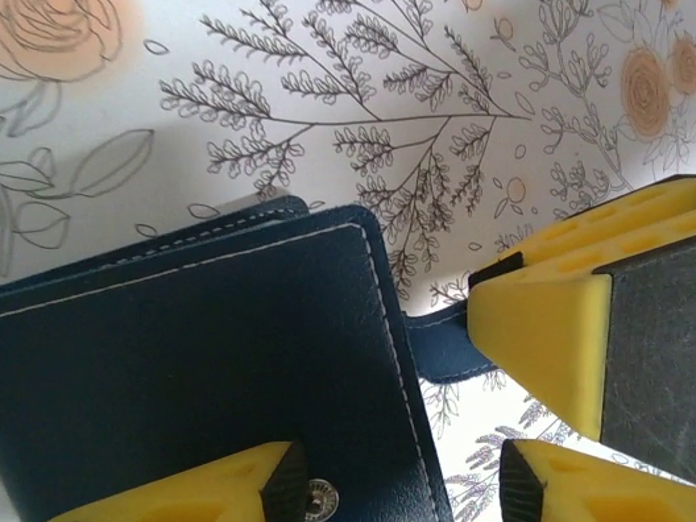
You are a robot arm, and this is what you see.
Question: What vertical correction in the tool frame aligns the tool tip with the card holder @ <123, 369>?
Answer: Nudge it 0.018 m up.

Question: how much the gripper must go left-right, up-down and front-back for touching the small metal stud @ <323, 497>?
Answer: Estimate: 0.016 m left, 0.012 m down and 0.002 m forward.

Question: Tell me how far into the scene the card holder @ <123, 369> sits, measured from the camera.
Answer: The camera is 0.089 m from the card holder @ <123, 369>.

Question: How far is the card holder @ <123, 369> laterally from where the fingertips are?
Answer: From here, 0.049 m left.

